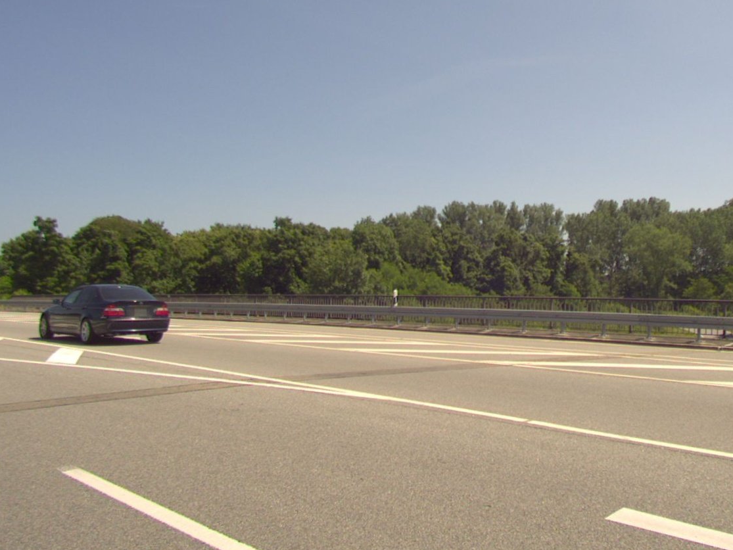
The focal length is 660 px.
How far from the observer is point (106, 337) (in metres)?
15.4

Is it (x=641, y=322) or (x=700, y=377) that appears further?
(x=641, y=322)

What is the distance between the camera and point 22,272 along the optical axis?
68.5 m

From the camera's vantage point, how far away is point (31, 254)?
2752 inches

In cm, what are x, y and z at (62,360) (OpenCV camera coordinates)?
(-567, 156, 1344)

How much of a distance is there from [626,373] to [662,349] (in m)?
5.68

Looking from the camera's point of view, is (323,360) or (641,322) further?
(641,322)

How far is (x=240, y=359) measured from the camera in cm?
1331

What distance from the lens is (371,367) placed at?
458 inches

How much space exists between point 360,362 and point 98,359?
5.06 m

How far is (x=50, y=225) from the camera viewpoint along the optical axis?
6978 centimetres

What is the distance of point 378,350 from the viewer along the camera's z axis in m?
15.1

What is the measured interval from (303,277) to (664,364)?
2502 inches

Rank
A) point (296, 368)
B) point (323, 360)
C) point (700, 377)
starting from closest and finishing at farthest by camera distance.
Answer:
point (700, 377) → point (296, 368) → point (323, 360)

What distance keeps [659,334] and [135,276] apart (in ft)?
224

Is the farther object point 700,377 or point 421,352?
point 421,352

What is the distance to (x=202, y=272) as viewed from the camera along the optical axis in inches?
2935

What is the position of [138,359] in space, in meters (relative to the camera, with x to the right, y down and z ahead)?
(-4.30, 1.57, 13.43)

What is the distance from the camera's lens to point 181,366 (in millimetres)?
12049

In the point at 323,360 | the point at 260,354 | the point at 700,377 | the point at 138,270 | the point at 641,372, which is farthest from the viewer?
the point at 138,270

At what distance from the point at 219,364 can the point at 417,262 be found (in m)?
67.9

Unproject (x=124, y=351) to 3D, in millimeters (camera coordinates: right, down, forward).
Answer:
(-5199, 1615, 15327)

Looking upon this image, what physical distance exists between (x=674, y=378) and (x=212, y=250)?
7135cm
